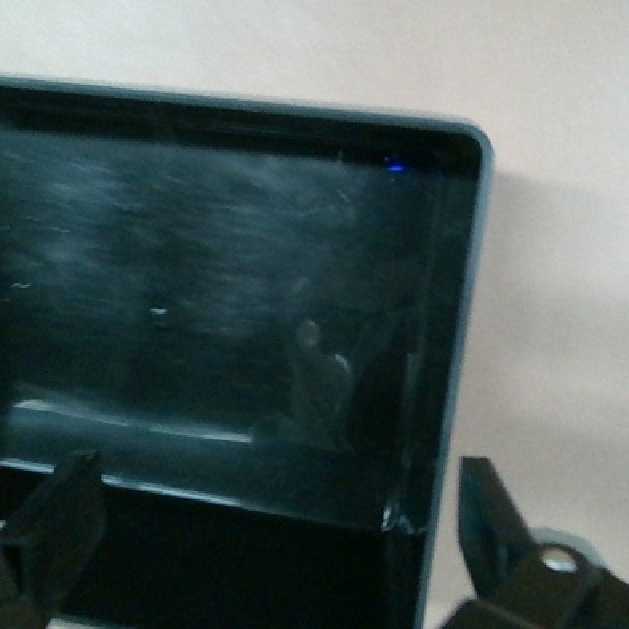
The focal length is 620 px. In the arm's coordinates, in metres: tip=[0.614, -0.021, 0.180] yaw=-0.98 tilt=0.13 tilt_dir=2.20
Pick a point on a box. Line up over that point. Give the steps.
Box: at (204, 292)
Spot straight below the gripper: (345, 320)
Gap right in the picture ≈ -0.078 m
Gap up in the picture ≈ 0.014 m
Picture right, in the arm's axes = (cos(yaw), sin(yaw)) = (cos(-0.98), sin(-0.98)) = (0.557, -0.830)
Picture up, in the arm's axes = (-sin(yaw), cos(yaw)) = (0.830, 0.557)
Move = gap right * picture right + gap up * picture up = -0.078 * (0.557, -0.830) + 0.014 * (0.830, 0.557) = (-0.032, 0.073) m
Target = tip + move = (0.614, -0.021) + (-0.032, 0.073) = (0.582, 0.052) m
Distance to move = sqrt((-0.032)^2 + 0.073^2) = 0.080 m
Lined up to begin with (within 0.02 m)? 0.080 >= 0.02, so no
